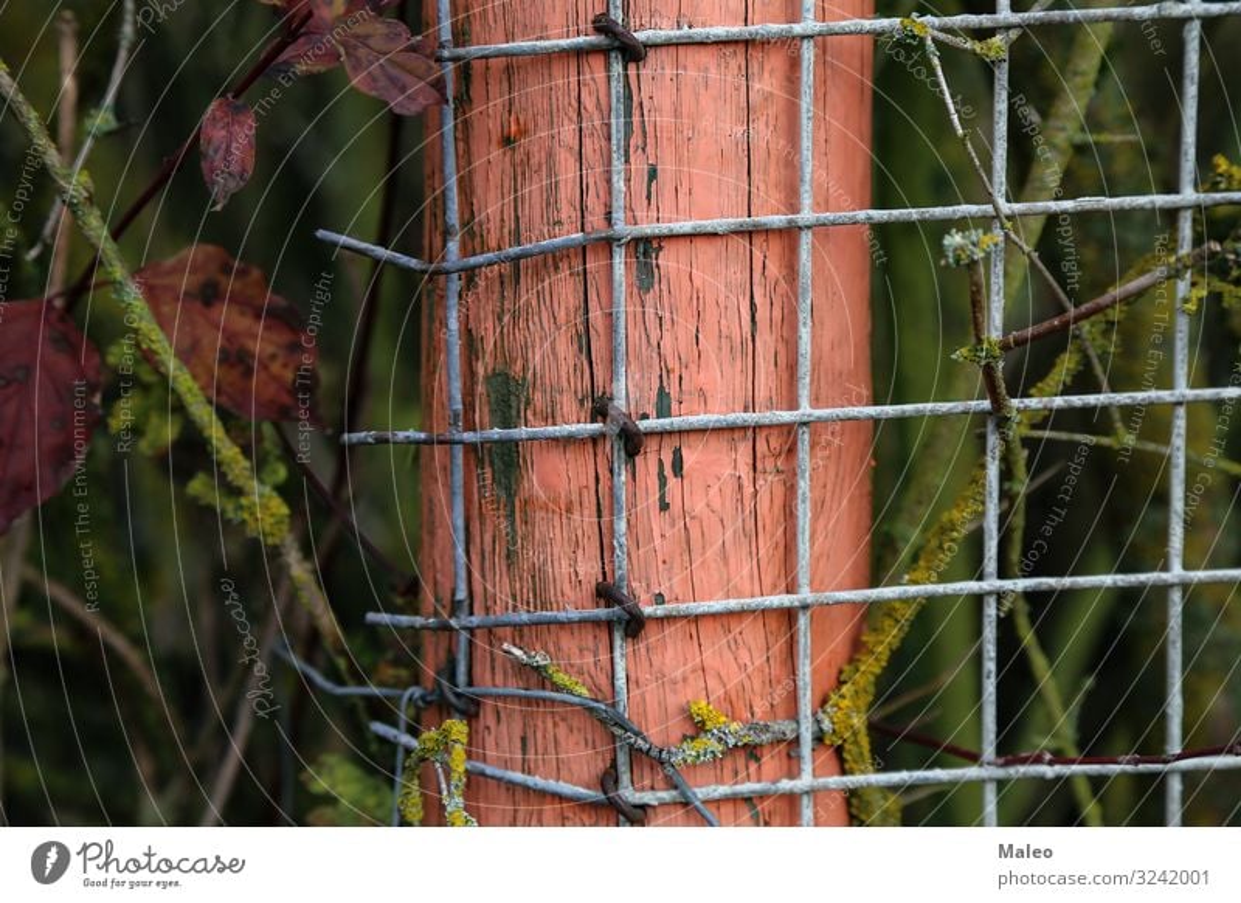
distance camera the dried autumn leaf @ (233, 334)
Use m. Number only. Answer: 0.488
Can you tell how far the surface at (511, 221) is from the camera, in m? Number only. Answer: 0.434
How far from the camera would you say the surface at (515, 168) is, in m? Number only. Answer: 0.432
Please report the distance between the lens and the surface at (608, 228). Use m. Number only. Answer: 0.428
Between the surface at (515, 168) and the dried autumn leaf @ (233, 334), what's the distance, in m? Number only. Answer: 0.108
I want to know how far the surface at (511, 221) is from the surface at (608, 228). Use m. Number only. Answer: 0.026
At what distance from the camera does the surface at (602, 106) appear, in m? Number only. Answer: 0.427
